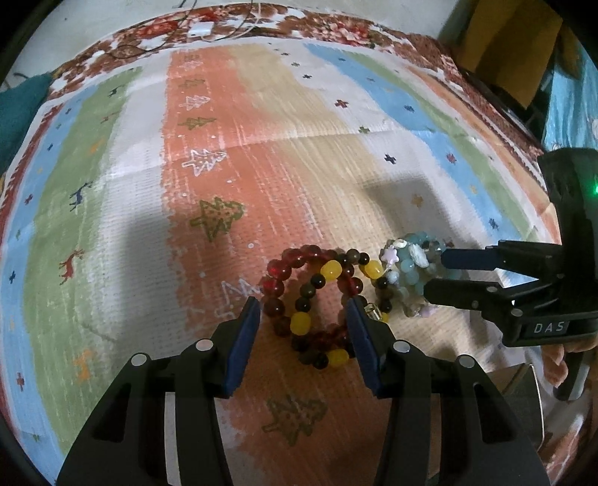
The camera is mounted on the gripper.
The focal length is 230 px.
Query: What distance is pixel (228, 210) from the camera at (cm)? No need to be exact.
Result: 17 centimeters
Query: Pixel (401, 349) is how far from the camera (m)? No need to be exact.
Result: 0.07 meters
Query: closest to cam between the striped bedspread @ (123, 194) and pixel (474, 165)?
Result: the striped bedspread @ (123, 194)
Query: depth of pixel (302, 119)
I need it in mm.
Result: 241 millimeters
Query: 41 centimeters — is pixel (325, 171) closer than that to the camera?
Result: yes
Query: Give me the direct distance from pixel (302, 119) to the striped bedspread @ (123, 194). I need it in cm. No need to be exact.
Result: 21 centimeters
